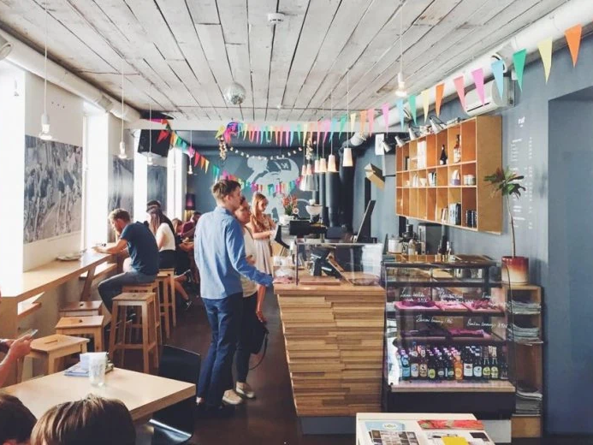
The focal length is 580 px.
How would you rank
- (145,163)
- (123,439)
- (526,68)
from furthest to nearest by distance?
(145,163), (526,68), (123,439)

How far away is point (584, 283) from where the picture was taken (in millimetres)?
3903

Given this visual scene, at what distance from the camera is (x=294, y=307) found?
3660 mm

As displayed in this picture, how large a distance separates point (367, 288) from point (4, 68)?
3603 millimetres

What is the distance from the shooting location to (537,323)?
3.94m

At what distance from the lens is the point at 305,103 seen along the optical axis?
7.48 metres

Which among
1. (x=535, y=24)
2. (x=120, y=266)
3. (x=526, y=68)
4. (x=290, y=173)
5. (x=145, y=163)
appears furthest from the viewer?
(x=290, y=173)

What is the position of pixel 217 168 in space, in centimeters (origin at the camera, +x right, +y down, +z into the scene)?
(-207, -143, 1521)

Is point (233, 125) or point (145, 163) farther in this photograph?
point (145, 163)

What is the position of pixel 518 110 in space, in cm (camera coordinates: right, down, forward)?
(169, -85, 440)

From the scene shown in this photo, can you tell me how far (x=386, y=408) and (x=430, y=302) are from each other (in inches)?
28.6

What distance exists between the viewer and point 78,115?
20.9 ft

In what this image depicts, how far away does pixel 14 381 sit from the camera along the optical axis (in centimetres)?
363

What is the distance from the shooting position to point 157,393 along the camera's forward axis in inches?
92.7

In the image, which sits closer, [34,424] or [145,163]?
[34,424]

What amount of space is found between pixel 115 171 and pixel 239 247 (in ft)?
14.5

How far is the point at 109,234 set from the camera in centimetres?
752

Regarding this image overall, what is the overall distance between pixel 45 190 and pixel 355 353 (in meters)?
3.49

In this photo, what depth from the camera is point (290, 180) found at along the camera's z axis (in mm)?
15570

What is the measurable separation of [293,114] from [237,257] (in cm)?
512

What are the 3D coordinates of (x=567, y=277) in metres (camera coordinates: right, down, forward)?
(1.82, 0.37, 3.89)

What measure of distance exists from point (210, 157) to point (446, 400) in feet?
40.7
